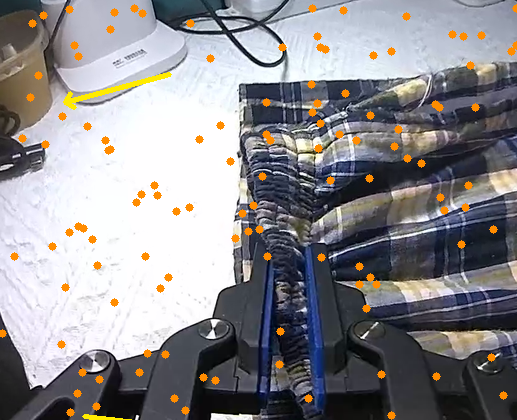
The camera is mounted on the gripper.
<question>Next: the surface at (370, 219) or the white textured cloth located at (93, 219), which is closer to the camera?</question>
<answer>the surface at (370, 219)</answer>
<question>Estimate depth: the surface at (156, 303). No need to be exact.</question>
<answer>17 cm</answer>
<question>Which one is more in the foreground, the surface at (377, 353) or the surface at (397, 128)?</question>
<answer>the surface at (377, 353)</answer>
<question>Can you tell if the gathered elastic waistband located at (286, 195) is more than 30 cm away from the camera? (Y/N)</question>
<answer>N</answer>
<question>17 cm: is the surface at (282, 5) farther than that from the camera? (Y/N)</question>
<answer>Y</answer>
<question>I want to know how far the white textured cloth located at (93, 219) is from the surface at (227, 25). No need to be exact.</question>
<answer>22 cm</answer>
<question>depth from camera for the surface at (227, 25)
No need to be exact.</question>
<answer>32 cm</answer>
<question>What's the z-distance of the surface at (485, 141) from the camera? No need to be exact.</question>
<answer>15 cm</answer>
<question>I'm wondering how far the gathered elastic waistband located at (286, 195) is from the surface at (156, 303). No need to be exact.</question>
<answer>8 cm</answer>
